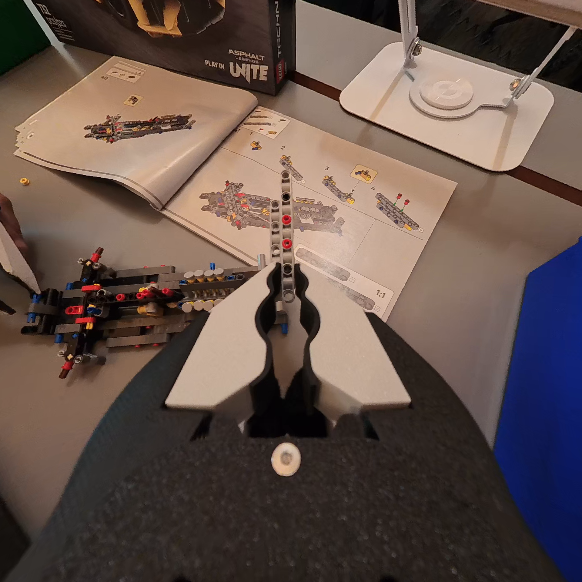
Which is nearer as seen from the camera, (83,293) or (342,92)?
(83,293)

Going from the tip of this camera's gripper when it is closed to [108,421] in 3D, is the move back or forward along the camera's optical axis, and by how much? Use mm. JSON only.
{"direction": "back", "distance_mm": 92}

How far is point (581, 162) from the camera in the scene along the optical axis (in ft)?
0.88

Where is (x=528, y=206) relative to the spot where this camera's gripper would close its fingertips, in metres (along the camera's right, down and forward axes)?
(0.244, -0.072, 0.098)

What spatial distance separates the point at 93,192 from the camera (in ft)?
0.93

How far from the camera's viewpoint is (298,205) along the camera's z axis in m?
0.26

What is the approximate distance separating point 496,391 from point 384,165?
0.791ft

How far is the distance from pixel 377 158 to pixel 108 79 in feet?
1.31

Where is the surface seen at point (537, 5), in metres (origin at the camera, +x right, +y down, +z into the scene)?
(0.165, -0.191, 0.164)

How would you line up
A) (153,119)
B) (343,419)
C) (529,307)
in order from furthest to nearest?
(153,119) > (529,307) > (343,419)

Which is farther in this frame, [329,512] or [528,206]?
[528,206]

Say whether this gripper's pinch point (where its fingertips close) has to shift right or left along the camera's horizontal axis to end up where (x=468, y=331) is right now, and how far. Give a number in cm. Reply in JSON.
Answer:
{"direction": "right", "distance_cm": 15.2}

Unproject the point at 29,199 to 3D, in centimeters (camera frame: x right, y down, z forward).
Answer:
(-30.2, -10.6, 28.3)

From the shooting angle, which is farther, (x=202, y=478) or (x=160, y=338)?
(x=160, y=338)

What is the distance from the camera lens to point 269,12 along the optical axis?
254 mm

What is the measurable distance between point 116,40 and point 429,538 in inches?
22.57

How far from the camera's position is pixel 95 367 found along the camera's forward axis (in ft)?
0.69

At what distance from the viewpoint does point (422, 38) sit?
1410mm

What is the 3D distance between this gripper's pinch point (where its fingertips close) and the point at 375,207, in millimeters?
155

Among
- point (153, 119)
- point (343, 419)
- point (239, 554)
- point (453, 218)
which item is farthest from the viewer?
point (153, 119)

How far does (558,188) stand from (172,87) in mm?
485

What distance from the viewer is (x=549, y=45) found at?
4.268 feet

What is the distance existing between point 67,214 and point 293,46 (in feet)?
1.14

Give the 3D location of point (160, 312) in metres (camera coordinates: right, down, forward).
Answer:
(-0.112, 0.018, 0.209)

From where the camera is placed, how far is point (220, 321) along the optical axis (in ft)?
0.30

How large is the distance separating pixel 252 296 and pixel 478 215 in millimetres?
265

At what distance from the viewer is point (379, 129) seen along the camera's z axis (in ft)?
0.98
